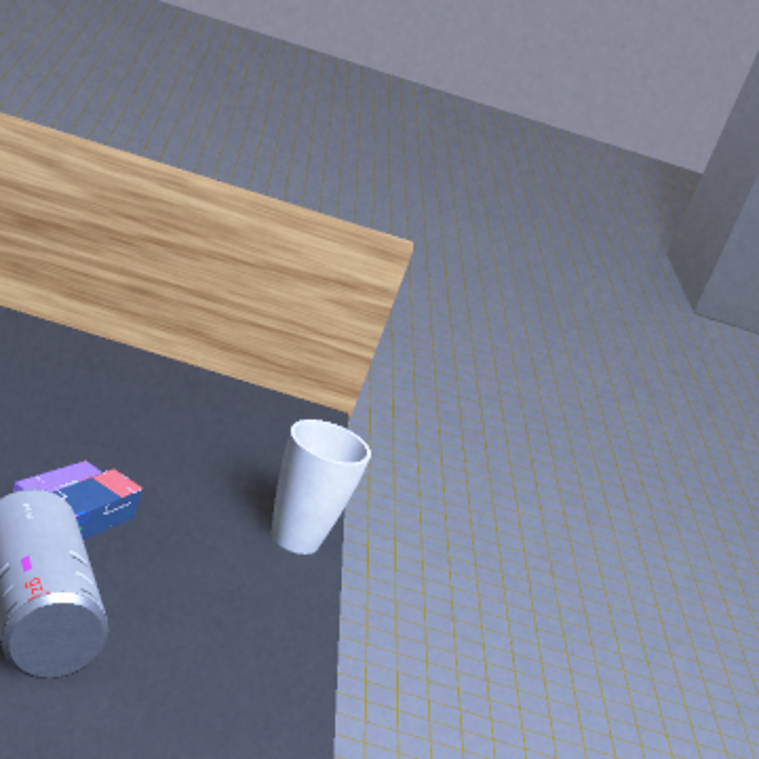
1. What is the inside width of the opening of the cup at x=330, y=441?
About 5.7cm.
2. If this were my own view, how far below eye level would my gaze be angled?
About 23 degrees.
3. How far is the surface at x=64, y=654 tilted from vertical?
About 0 degrees.
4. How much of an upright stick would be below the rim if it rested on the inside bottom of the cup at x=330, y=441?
About 8.4cm.
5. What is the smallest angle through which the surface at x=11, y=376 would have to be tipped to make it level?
About 0 degrees.
